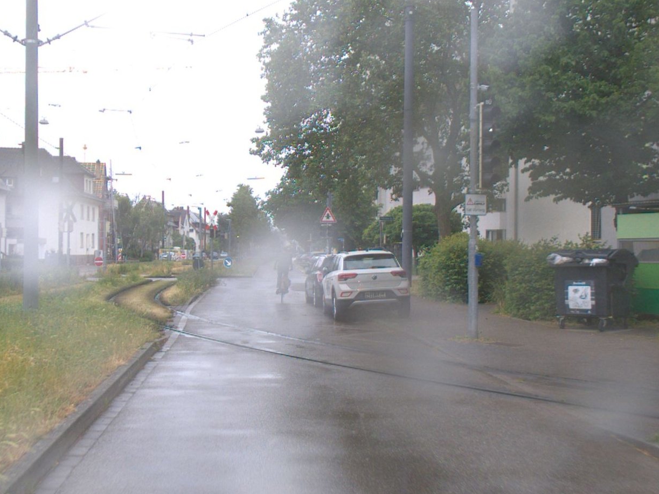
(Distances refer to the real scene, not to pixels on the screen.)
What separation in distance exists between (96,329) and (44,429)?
6.66 metres

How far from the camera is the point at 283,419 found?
794cm

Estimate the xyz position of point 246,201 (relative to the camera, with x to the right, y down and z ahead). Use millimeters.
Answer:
(-6591, -3429, 68854)

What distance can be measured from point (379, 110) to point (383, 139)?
145cm

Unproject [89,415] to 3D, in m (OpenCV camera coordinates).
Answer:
(-2.06, 1.38, 7.33)

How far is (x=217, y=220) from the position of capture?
5575 cm

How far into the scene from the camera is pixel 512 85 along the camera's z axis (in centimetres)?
2043

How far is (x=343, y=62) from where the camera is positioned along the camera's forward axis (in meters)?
42.0

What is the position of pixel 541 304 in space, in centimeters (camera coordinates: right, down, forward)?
(445, 116, 1875)

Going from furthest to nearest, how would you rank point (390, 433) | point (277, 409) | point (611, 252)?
point (611, 252) → point (277, 409) → point (390, 433)

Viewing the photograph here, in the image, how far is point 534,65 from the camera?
19.7 metres

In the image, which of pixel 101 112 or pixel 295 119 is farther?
pixel 295 119

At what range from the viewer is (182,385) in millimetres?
9853

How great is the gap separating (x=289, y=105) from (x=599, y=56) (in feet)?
85.1

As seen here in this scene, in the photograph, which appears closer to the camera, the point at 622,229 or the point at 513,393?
the point at 513,393

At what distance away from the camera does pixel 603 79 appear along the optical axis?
2102 cm

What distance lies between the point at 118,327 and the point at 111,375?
3.88 metres

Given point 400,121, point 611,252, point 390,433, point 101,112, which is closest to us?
point 390,433

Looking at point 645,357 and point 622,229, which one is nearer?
point 645,357

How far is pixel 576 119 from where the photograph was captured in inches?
771

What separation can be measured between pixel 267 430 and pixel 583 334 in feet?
30.4

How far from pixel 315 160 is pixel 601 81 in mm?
24717

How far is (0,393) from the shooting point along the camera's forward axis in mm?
6349
